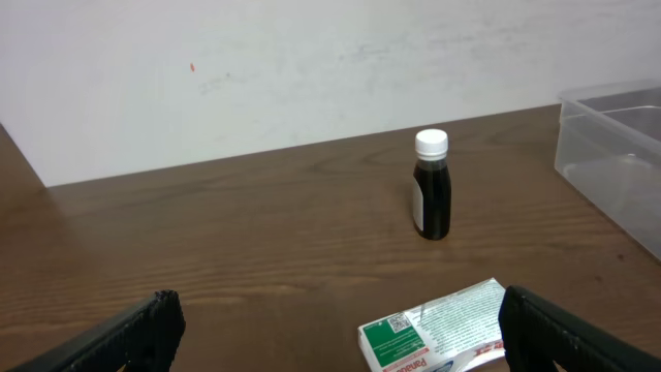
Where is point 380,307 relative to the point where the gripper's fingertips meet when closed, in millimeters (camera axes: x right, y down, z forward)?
(43, 73, 202)

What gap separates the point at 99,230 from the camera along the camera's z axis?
0.474 metres

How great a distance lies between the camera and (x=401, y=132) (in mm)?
603

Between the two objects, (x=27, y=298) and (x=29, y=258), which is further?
(x=29, y=258)

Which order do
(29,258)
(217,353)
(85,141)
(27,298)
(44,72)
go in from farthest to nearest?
1. (85,141)
2. (44,72)
3. (29,258)
4. (27,298)
5. (217,353)

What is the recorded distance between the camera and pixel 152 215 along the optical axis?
1.611ft

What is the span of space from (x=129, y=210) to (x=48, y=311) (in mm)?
187

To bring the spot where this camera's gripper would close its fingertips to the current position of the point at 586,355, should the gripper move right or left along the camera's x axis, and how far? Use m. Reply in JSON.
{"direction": "right", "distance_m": 0.049}

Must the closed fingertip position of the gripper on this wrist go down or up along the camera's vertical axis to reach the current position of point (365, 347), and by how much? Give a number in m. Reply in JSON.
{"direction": "down", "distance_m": 0.080}

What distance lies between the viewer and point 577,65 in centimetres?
56.6

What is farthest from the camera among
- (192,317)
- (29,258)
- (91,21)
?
(91,21)

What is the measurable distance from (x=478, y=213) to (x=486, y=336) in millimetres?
181

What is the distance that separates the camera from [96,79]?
0.541 metres

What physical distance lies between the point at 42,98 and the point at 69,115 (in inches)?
1.70

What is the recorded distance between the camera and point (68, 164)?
61.8 centimetres

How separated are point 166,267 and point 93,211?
0.242m

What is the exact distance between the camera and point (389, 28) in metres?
0.522

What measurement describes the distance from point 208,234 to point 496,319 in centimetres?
33.8

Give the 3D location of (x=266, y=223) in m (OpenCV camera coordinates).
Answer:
(-0.084, 0.047, 0.430)

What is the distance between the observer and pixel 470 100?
59.0cm

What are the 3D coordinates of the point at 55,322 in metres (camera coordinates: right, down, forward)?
(-0.283, 0.139, 0.339)

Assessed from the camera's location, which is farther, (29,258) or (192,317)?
(29,258)

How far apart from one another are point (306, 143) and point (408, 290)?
375 millimetres

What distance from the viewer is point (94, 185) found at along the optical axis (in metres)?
0.613

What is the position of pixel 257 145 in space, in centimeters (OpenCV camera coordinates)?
(-13.7, -7.7, 61.6)

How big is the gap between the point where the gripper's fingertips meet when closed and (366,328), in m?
0.173

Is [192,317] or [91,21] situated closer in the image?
[192,317]
